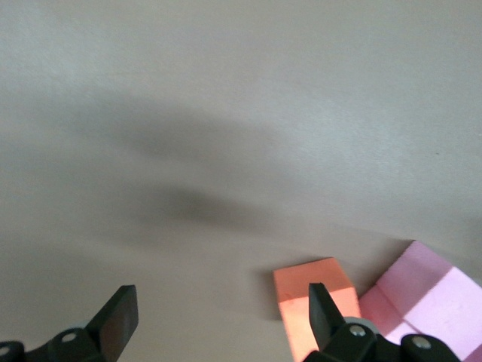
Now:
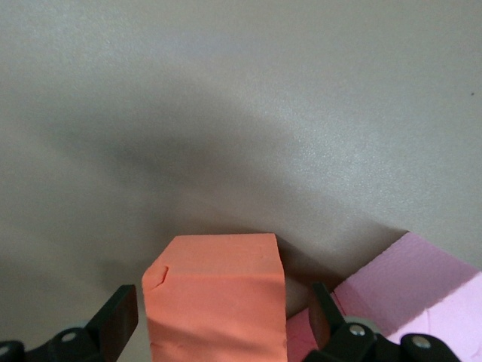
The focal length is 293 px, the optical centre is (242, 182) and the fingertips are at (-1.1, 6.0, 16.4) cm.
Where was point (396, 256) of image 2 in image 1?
[407, 261]
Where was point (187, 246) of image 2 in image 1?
[286, 277]
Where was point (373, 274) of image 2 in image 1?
[392, 278]
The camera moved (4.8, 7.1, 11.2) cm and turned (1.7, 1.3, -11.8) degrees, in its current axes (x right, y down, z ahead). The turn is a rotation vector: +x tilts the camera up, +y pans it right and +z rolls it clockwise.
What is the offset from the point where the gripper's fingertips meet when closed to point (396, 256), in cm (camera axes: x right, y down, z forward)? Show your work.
Same point in image 1: (407, 261)
Lens distortion: small
With the camera's turn undone = (407, 261) rotated by (-1.7, -1.3, 11.8) degrees = (380, 301)
Parallax in y = 301 - 256 = 45 px
Pixels from centre = 301 - 182 = 119 px
Depth = (focal length · move down - pixels from centre · move ahead) / parallax = (293 · 7.1 - 119 · 11.2) / 45 = (2080.3 - 1332.8) / 45 = 747.5 / 45 = 16.6 cm
Right of the camera = (x - centre x) · depth / focal length = (396 - 242) · 16.6 / 293 = 8.7 cm
Down from the camera = (y - centre y) · depth / focal length = (256 - 182) · 16.6 / 293 = 4.2 cm
Offset = (right, down, depth) - fingertips = (8.7, 4.2, 16.6) - (-1.1, 6.0, 16.4) = (9.8, -1.8, 0.2) cm
If I closed now, would that point be between the fingertips? no
